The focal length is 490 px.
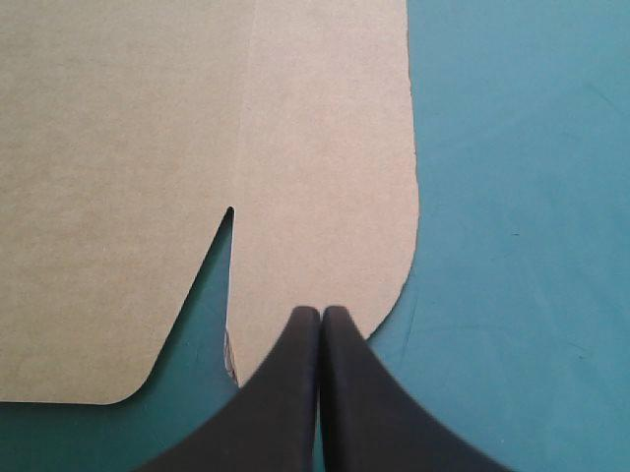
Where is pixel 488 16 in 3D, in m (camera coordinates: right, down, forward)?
(0.090, -0.102, 0.253)

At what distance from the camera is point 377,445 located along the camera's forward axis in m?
0.065

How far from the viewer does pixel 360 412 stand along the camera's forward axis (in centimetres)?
7.4

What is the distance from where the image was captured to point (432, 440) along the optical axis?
2.65 inches

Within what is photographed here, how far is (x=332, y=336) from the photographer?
0.330 ft

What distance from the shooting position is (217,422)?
0.071m

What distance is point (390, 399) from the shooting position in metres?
0.079

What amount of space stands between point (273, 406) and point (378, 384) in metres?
0.019

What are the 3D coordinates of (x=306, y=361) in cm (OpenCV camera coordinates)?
(-0.1, 2.8, 9.1)

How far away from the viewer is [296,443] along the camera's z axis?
6.5 cm

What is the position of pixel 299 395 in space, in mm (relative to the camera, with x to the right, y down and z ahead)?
(-2, 30, 79)

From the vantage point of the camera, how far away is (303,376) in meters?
0.086

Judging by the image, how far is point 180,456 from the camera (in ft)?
0.200
